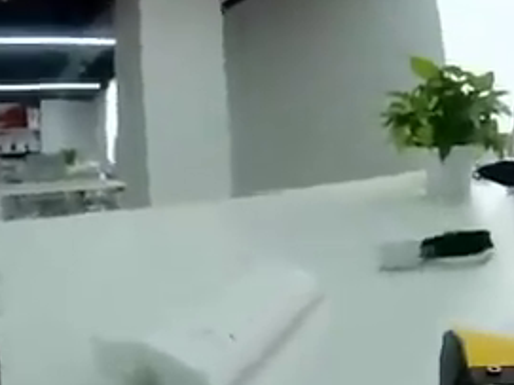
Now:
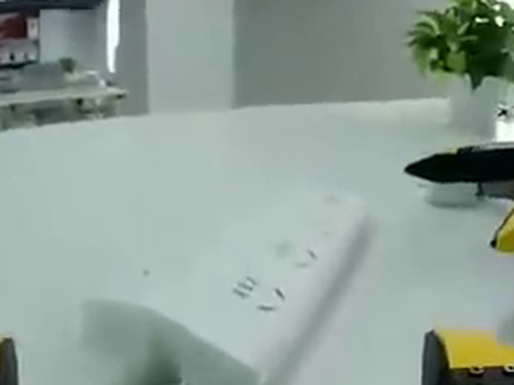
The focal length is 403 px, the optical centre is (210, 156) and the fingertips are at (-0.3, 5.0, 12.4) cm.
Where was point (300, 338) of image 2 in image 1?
[254, 361]
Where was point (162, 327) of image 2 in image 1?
[149, 353]
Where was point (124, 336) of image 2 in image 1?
[123, 363]
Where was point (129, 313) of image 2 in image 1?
[127, 345]
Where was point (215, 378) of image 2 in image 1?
out of view
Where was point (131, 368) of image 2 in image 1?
[126, 384]
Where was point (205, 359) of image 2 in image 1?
[178, 375]
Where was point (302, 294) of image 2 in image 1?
[258, 333]
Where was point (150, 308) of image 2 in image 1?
[142, 341]
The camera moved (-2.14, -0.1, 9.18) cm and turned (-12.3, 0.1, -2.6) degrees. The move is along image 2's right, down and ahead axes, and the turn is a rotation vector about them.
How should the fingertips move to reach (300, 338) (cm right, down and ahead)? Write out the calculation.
Same point in image 1: (254, 361)
Lens distortion: too large to triangulate
Depth ~ 17.2 cm
Right of the camera ~ 4.2 cm
Down from the camera ~ 8.5 cm
Offset = (right, down, depth) - fingertips = (4.2, 8.5, 17.2) - (-0.3, 5.0, 12.4) = (4.5, 3.5, 4.8) cm
Between the fingers? no
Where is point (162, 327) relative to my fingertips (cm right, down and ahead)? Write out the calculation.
Same point in image 1: (149, 353)
Lens distortion: too large to triangulate
Depth ~ 15.4 cm
Right of the camera ~ -2.0 cm
Down from the camera ~ 7.0 cm
Offset = (right, down, depth) - fingertips = (-2.0, 7.0, 15.4) - (-0.3, 5.0, 12.4) = (-1.7, 2.0, 3.0) cm
Between the fingers? no
